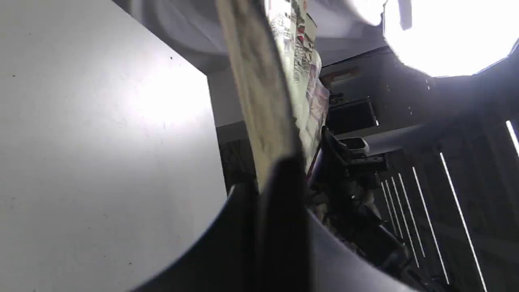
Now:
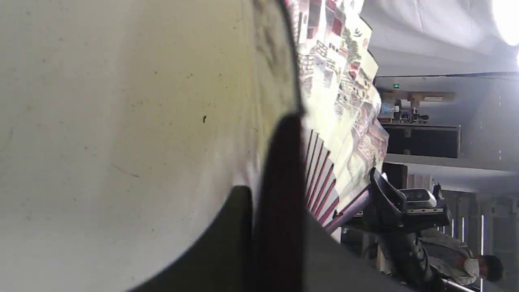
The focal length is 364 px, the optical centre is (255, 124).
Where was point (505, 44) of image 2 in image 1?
[370, 25]
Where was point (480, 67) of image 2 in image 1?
[360, 47]
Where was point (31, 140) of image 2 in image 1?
out of view
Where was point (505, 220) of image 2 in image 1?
[433, 166]
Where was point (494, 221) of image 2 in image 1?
[424, 168]
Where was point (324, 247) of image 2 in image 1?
on the gripper
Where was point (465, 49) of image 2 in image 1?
[342, 37]
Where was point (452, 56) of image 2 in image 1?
[333, 45]
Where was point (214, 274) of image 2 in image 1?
on the gripper
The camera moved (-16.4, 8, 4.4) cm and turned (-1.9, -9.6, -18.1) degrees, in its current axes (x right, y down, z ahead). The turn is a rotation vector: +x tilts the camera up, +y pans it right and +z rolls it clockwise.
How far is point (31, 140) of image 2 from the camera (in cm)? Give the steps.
In image 1: out of view, so can't triangulate
Estimated depth ≈ 11.5 cm
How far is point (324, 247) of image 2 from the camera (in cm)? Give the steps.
In image 1: it moves with the camera, so can't triangulate
Estimated depth ≈ 7.8 cm
